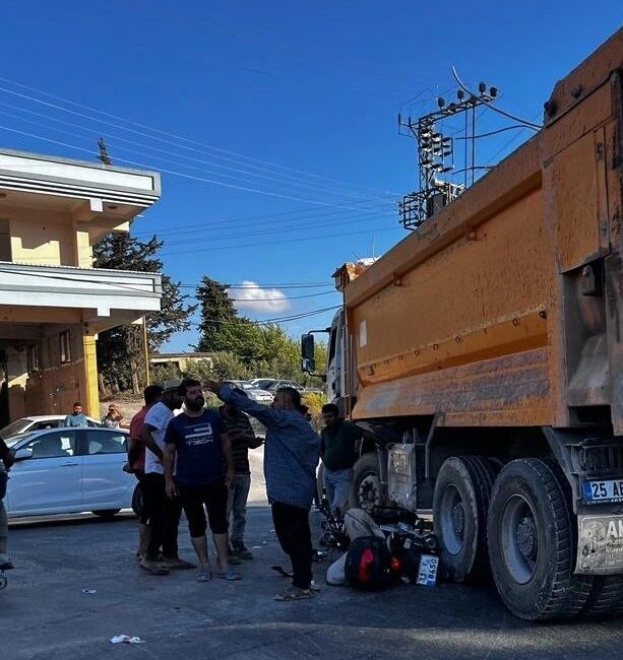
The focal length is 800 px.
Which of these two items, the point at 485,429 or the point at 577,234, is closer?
the point at 577,234

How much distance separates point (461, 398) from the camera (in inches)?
253

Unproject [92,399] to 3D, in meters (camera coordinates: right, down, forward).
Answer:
(-5.70, 1.82, 20.83)

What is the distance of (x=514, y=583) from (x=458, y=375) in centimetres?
189

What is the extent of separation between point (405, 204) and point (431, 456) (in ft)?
88.2

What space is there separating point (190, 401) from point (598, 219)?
3.80 metres

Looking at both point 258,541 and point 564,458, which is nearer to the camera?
point 564,458

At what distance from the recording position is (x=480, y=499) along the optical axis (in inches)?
240

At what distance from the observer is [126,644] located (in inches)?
196

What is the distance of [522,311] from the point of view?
5.44 metres

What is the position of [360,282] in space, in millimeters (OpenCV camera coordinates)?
(576, -558, 9430)

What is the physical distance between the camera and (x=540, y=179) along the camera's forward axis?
16.9 ft

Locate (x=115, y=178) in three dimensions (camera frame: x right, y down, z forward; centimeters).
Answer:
(-514, -398, 2094)

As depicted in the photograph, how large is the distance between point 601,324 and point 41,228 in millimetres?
19097

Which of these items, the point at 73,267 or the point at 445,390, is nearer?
the point at 445,390

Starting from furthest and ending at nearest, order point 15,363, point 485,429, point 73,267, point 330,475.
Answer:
point 15,363, point 73,267, point 330,475, point 485,429

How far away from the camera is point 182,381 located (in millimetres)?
7180

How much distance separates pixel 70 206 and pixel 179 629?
17.6 meters

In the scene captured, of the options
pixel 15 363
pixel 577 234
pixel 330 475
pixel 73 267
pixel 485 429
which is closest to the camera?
pixel 577 234

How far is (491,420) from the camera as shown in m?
5.74

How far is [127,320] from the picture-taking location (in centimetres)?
2114

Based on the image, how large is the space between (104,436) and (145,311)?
29.7 feet

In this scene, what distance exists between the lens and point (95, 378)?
20.8 meters
